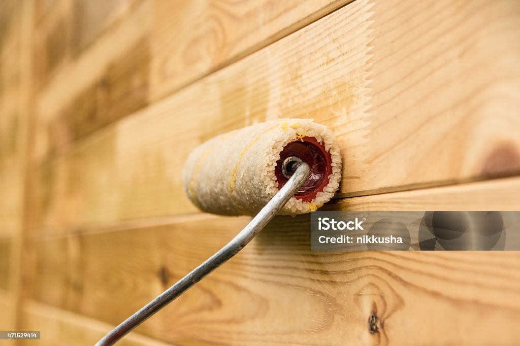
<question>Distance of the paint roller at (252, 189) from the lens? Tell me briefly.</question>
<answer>The z-distance from the camera to the paint roller at (252, 189) is 474 millimetres.</answer>
